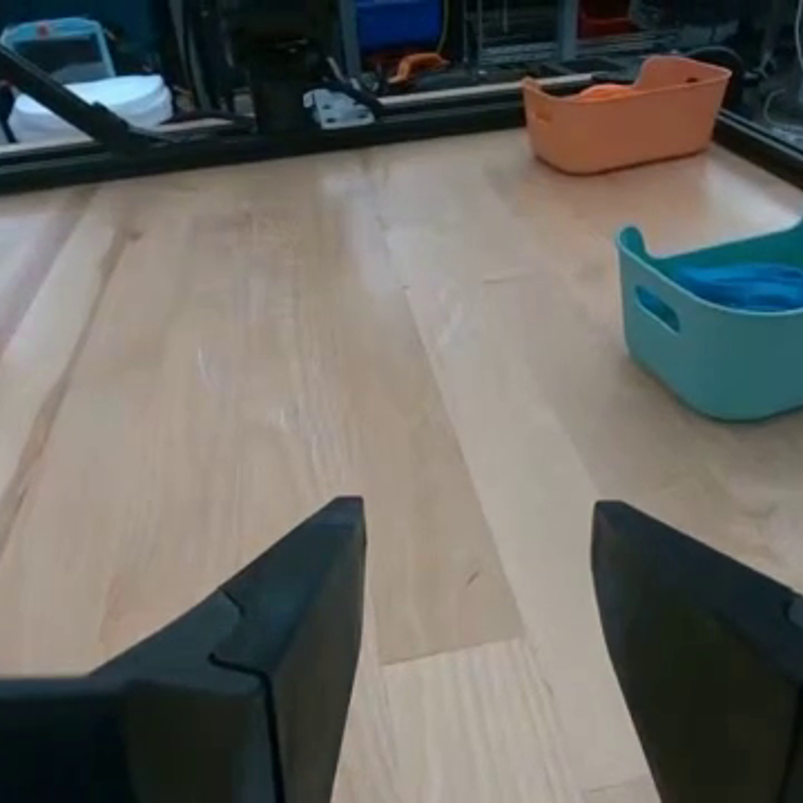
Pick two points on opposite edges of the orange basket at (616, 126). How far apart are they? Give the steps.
Physical size ≈ 15.3 cm
Edges: (530, 131), (721, 97)
Size in pixels = √((721 − 530)² + (131 − 97)²) = 194 px
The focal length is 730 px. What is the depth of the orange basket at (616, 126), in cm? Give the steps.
Distance from the camera = focal length × physical size ÷ size in pixels = 730 × 15.3 ÷ 194 = 57.6 cm
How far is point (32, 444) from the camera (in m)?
0.339
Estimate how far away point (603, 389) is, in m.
0.340
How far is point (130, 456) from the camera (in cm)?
32.5
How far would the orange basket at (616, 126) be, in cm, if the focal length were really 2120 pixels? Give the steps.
Distance from the camera = focal length × physical size ÷ size in pixels = 2120 × 15.3 ÷ 194 = 167.2 cm
